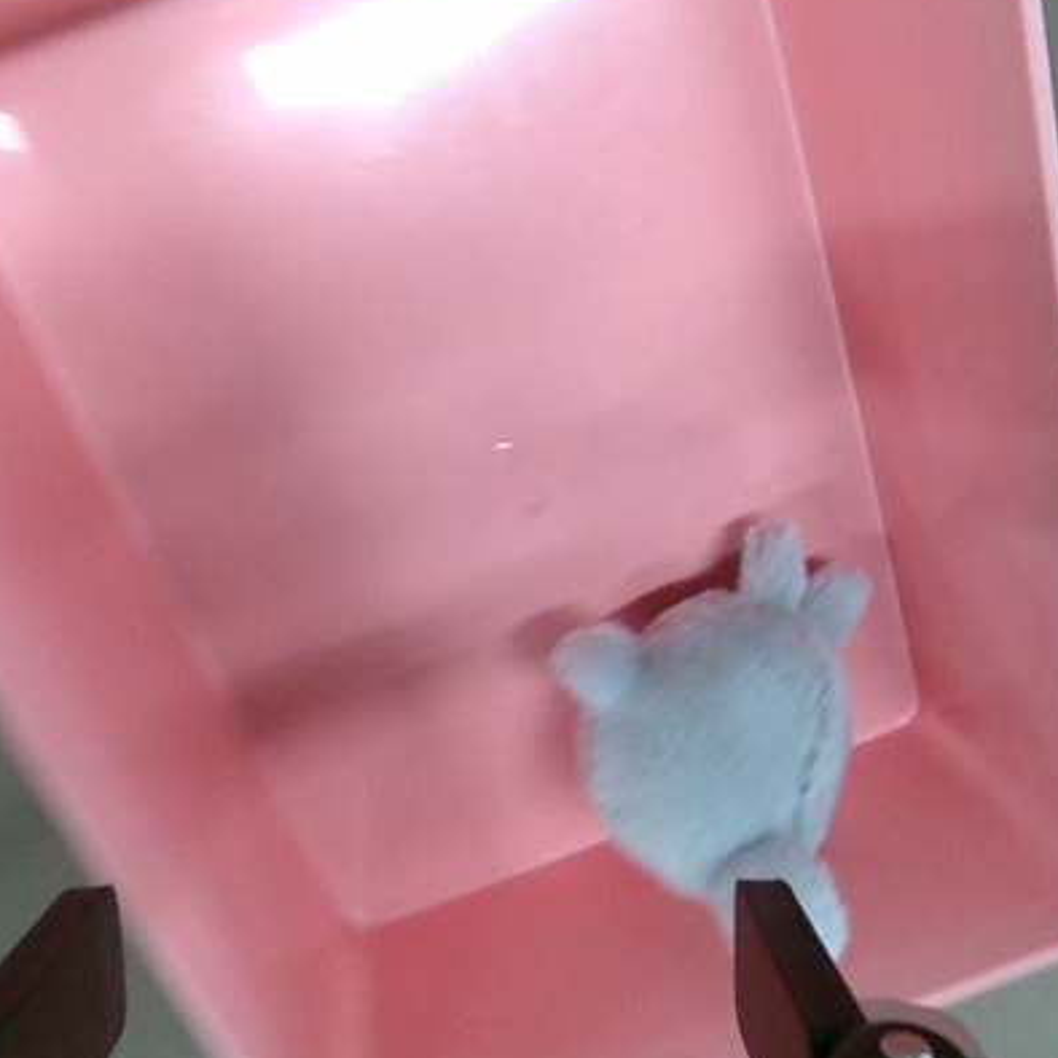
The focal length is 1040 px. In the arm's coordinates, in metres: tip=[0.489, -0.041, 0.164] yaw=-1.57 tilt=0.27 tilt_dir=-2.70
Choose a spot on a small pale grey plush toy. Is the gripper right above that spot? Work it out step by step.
Small pale grey plush toy: at (715, 712)
Going straight down, the gripper lands at: (392, 532)
Offset right in the picture ~ 0.085 m
Offset up in the picture ~ -0.037 m
Picture right, in the arm's axes = (cos(yaw), sin(yaw)) = (cos(-1.57), sin(-1.57)) = (0.001, -1.000)
Picture up, in the arm's axes = (-sin(yaw), cos(yaw)) = (1.000, 0.001)
Move = offset right * picture right + offset up * picture up = 0.085 * (0.001, -1.000) + (-0.037) * (1.000, 0.001) = (-0.037, -0.085) m
New position = tip + move = (0.489, -0.041) + (-0.037, -0.085) = (0.452, -0.126) m
Length of the move = sqrt((-0.037)**2 + (-0.085)**2) = 0.093 m
Lined up (within 0.02 m)? 0.093 >= 0.02, so no
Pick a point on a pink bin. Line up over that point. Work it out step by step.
Pink bin: at (291, 288)
Going straight down, the gripper lands at: (392, 532)
Offset right in the picture ~ -0.024 m
Offset up in the picture ~ 0.074 m
Picture right, in the arm's axes = (cos(yaw), sin(yaw)) = (cos(-1.57), sin(-1.57)) = (0.001, -1.000)
Picture up, in the arm's axes = (-sin(yaw), cos(yaw)) = (1.000, 0.001)
Move = offset right * picture right + offset up * picture up = -0.024 * (0.001, -1.000) + 0.074 * (1.000, 0.001) = (0.074, 0.024) m
New position = tip + move = (0.489, -0.041) + (0.074, 0.024) = (0.563, -0.017) m
Length of the move = sqrt(0.074**2 + 0.024**2) = 0.078 m
Lined up before the move (within 0.02 m)? 0.078 >= 0.02, so no
